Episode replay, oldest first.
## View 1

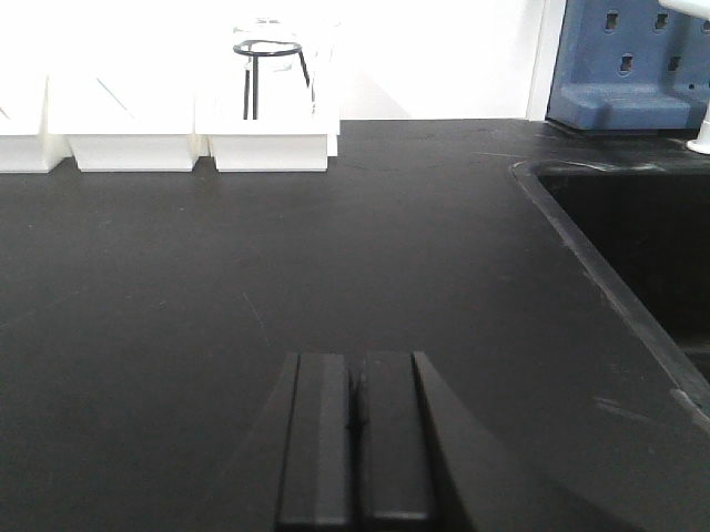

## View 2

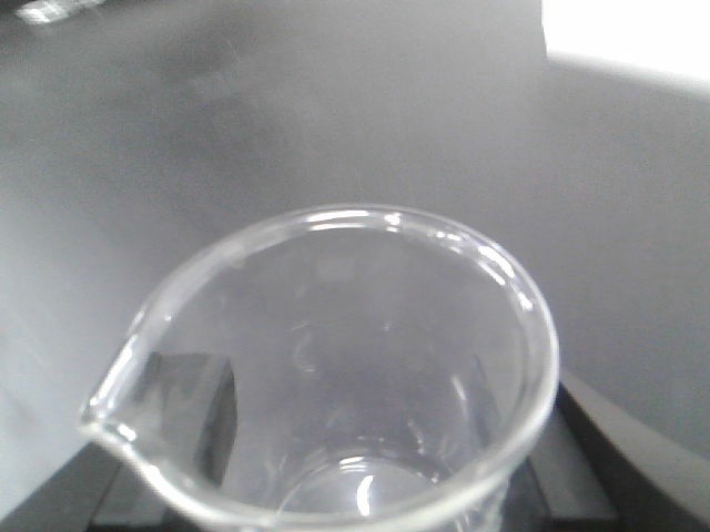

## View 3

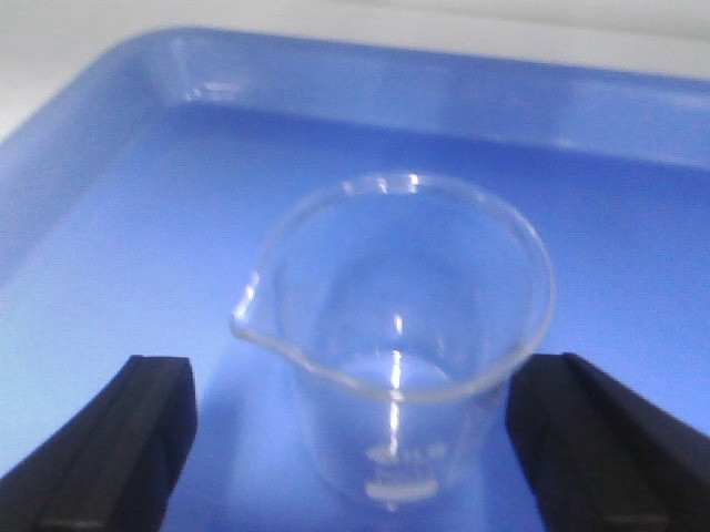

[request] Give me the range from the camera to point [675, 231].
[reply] 19.9cm
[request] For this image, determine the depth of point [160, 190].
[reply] 20.8cm
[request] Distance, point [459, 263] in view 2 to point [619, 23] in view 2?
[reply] 29.9cm
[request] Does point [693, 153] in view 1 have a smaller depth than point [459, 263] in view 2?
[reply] no
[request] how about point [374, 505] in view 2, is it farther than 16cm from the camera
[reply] no
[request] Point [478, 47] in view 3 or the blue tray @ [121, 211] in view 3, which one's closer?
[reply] the blue tray @ [121, 211] in view 3
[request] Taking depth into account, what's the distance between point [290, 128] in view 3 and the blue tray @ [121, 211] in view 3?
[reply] 7.8cm
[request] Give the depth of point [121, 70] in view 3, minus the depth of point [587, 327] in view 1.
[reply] -19.3cm
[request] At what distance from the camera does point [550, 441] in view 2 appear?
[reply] 8.5cm
